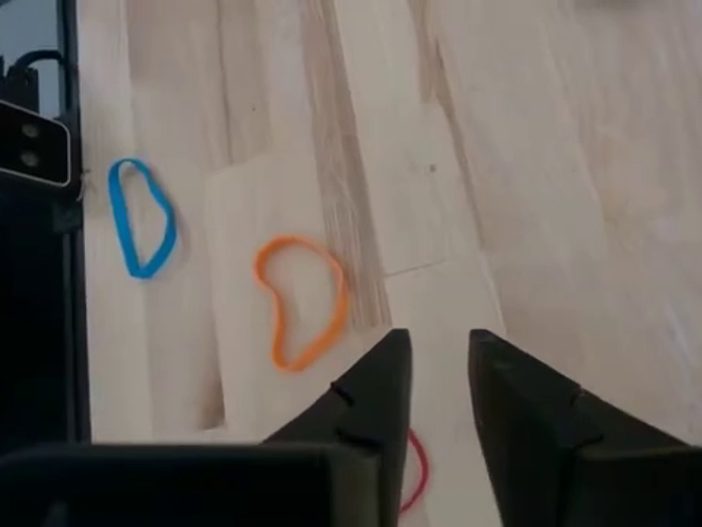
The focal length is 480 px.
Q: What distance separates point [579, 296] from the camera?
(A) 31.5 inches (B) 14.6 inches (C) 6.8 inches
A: C
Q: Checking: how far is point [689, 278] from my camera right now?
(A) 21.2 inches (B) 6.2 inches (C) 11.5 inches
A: B
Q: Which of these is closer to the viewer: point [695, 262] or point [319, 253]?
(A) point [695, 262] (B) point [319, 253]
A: A
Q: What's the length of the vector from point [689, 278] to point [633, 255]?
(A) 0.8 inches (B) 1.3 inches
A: A
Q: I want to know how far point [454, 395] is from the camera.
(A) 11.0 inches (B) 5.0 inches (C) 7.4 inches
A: C
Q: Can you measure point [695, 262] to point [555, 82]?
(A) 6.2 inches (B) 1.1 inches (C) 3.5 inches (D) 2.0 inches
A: C
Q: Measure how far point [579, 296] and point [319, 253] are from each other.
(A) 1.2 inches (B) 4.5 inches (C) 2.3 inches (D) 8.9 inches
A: B
